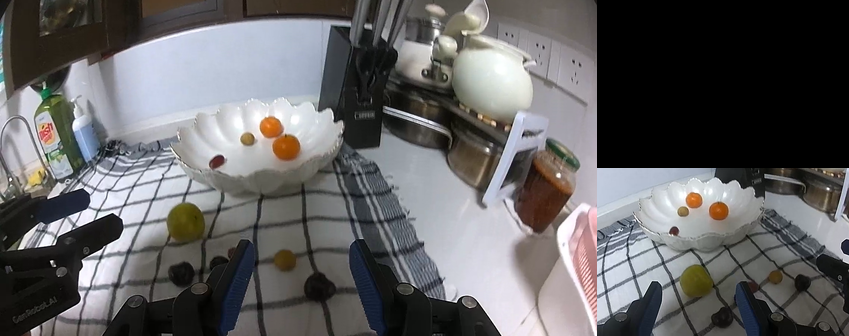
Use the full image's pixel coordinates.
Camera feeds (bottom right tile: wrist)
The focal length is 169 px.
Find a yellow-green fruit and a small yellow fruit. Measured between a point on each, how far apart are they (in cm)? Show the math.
Yellow-green fruit: at (696, 284), depth ~ 22.5 cm
Small yellow fruit: at (775, 276), depth ~ 24.5 cm
Offset in the image plane ~ 12.6 cm
Depth offset = 24.5 - 22.5 = 2.0 cm
Distance = sqrt(offset in the image plane**2 + depth offset**2) = sqrt(12.6**2 + 2.0**2) = 12.8 cm
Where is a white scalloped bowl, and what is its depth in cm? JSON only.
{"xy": [744, 231], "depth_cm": 28.2}
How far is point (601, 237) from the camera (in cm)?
39.3
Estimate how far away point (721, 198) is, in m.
0.45
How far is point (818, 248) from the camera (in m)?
0.29
